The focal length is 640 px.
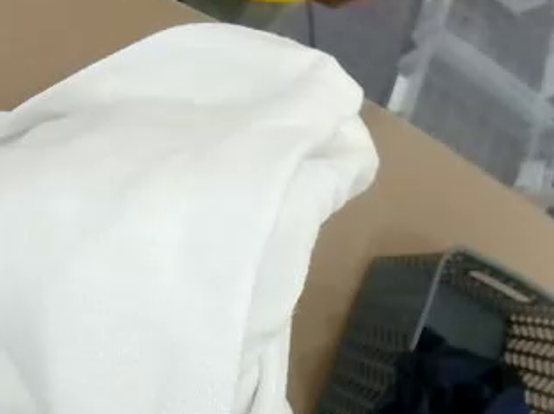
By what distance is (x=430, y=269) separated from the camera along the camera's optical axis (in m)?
0.533

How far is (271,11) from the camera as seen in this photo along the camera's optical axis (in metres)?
0.806

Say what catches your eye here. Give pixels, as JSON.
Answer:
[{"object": "white garment", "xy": [114, 321]}]

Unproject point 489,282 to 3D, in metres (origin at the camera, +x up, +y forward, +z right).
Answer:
(-0.067, 0.605, 0.208)

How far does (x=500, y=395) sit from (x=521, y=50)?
1.622 metres

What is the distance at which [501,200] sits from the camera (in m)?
0.713

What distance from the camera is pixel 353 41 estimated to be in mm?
1682

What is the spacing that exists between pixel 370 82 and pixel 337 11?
0.677 ft

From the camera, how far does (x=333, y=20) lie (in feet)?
5.454

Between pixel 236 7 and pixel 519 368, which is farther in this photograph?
pixel 236 7

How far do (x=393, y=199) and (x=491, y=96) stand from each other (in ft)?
4.285

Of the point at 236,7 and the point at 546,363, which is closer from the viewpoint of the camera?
the point at 546,363

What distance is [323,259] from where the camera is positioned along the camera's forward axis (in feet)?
2.038

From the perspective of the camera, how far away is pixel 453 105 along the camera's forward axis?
1.787 meters

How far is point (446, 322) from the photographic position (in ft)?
2.200

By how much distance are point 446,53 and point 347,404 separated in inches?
50.84

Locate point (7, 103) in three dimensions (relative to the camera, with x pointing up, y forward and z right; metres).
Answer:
(0.093, 0.512, -0.224)

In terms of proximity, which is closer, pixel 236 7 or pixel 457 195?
pixel 457 195
